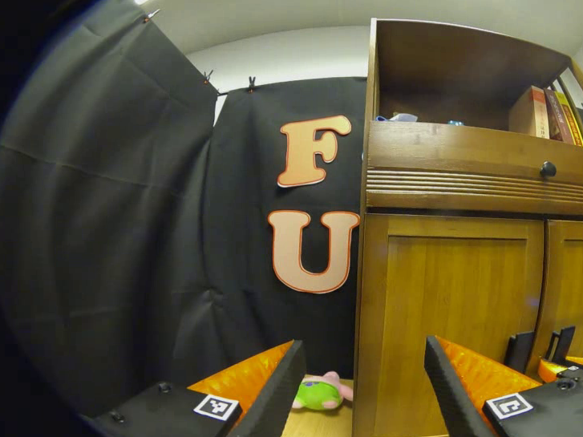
> Camera distance of the surface at <325, 203>, in centimetres? Round it. Write numbers in words.
ninety-one centimetres
> How much more distant from the viewpoint is the surface at <289, 82> than the surface at <318, 273>, in centimetres? Round it. Write numbers in words.
twenty-seven centimetres
> which is nearer, the surface at <285, 183> or the surface at <450, 179>
the surface at <450, 179>
> what is distance of the surface at <271, 74> to the camera
Use centimetres. Round it. Write numbers in words.
one hundred thirty-eight centimetres
